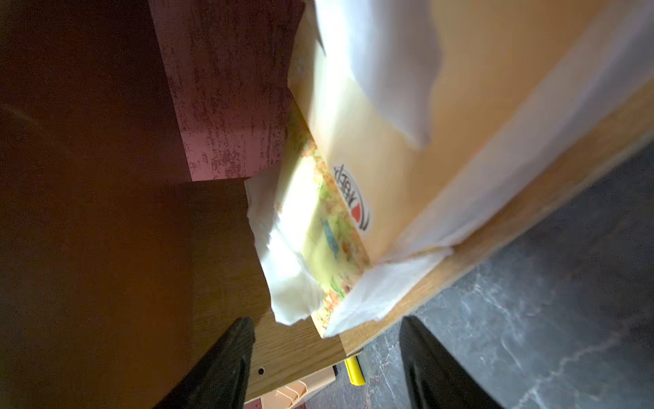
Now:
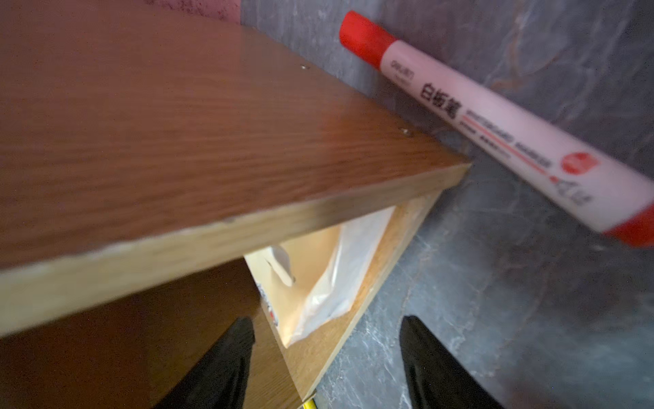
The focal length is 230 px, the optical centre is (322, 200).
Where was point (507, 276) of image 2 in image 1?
out of view
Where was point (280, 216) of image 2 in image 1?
moved
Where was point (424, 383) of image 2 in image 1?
on the gripper
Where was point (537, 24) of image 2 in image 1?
out of view
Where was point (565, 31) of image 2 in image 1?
out of view
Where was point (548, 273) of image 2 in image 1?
out of view
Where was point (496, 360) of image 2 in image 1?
out of view
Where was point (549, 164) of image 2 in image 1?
out of view
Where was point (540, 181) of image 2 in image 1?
out of view
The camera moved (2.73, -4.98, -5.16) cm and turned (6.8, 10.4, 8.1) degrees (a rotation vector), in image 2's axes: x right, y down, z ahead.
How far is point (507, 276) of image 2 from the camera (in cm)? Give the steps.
In image 1: out of view, so can't triangulate
Depth: about 9.8 cm
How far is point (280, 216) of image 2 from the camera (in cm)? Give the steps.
In image 1: it moved, so can't triangulate
Depth: about 5.1 cm
